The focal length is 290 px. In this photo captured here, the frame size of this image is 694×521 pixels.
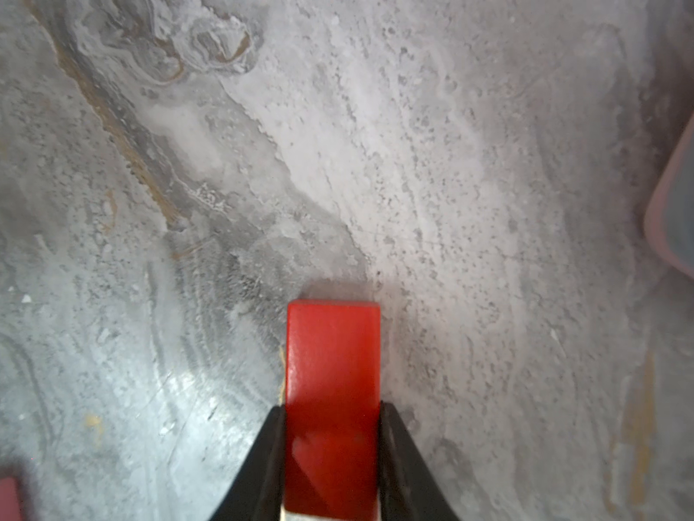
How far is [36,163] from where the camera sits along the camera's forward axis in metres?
0.108

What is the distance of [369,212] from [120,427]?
0.388ft

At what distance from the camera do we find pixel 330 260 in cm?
10.6

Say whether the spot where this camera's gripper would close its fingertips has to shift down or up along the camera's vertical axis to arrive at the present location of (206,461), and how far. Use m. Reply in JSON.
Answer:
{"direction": "down", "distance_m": 0.019}

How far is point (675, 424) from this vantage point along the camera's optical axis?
10.3 centimetres

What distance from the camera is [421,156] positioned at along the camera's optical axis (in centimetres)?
10.6

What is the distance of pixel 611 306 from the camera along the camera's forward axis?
10.4 centimetres

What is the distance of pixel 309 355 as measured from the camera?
8.4 cm

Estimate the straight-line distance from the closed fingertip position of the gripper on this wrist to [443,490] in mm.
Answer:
45

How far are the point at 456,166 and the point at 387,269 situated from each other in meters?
0.042

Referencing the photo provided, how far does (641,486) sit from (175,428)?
0.162 metres

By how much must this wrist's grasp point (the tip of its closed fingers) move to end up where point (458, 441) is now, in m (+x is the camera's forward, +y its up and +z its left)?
(0.008, -0.009, -0.042)

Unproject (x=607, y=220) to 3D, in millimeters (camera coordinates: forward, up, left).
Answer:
(105, 13, -90)

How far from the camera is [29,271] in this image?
4.21 inches

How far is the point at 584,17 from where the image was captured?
0.106 meters

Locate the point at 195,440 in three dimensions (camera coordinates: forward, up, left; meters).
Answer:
(0.105, -0.061, 0.056)

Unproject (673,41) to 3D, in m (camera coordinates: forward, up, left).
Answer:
(0.106, 0.071, -0.113)

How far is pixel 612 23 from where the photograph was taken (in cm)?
10.6

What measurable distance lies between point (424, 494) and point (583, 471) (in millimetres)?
77

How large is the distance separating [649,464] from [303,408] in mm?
118

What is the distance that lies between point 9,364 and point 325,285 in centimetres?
12.5

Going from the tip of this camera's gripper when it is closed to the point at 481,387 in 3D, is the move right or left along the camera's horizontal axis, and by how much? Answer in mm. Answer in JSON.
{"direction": "right", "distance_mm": 50}
